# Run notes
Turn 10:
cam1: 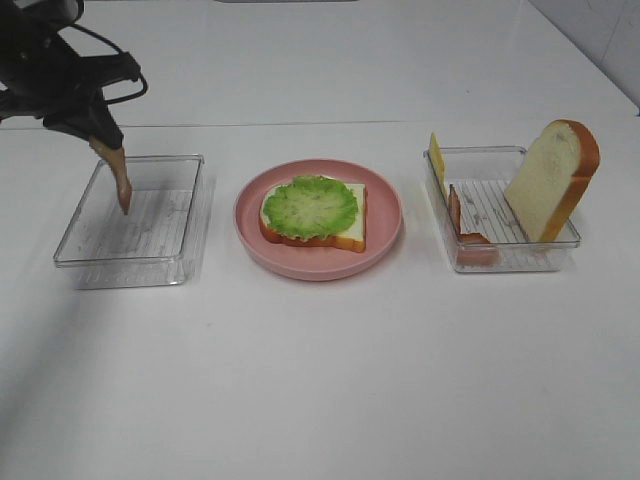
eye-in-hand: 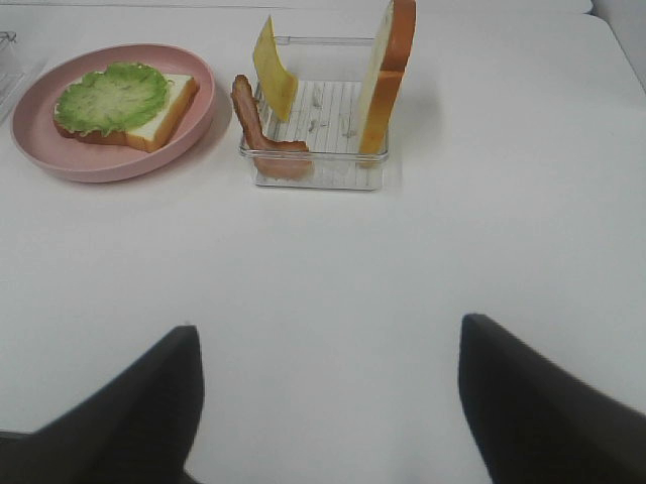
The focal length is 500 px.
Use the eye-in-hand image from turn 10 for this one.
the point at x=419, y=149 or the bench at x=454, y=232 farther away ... The point at x=419, y=149
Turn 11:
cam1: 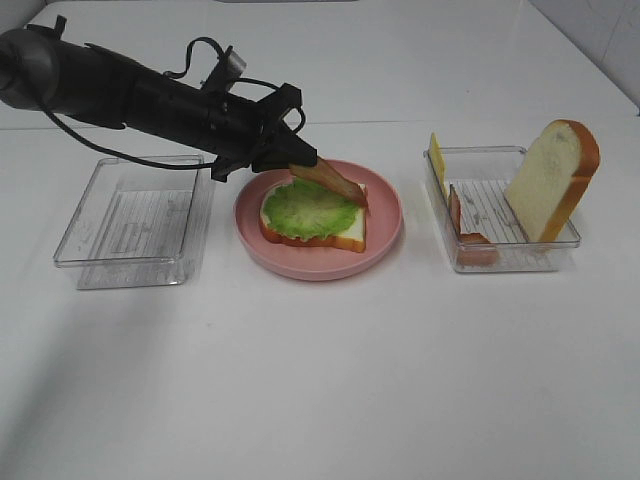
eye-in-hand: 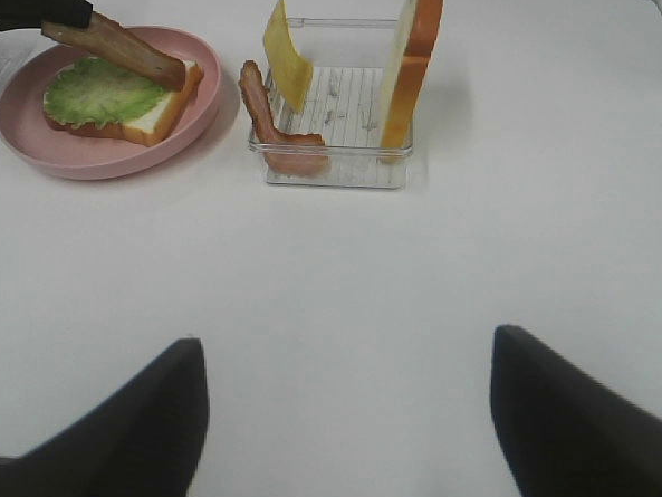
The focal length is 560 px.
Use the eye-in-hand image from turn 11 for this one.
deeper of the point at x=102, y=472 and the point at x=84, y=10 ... The point at x=84, y=10
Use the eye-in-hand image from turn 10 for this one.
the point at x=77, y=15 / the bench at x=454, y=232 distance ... 23in
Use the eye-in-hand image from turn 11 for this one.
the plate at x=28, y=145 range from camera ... 20in
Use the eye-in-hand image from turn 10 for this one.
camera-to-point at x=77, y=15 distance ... 27in
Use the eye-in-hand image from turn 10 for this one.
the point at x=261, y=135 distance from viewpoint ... 18in
